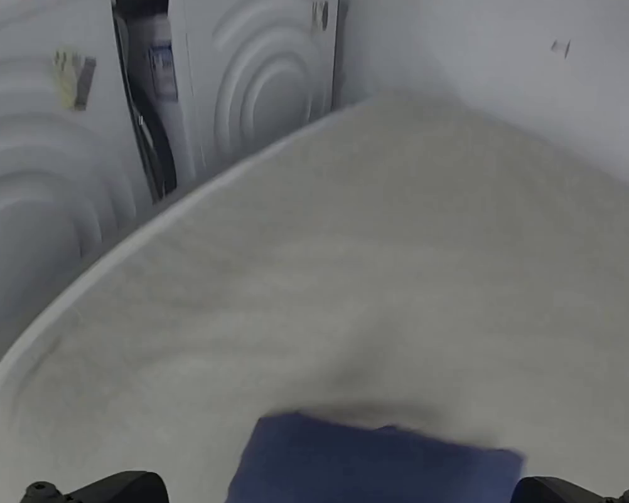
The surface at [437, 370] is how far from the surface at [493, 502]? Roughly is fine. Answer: Approximately 14 cm
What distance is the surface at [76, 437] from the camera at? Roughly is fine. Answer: Approximately 25 cm
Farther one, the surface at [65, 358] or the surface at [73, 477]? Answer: The surface at [65, 358]
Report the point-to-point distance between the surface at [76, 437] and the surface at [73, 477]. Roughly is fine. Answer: Approximately 4 cm
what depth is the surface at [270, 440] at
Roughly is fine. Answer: Approximately 22 cm
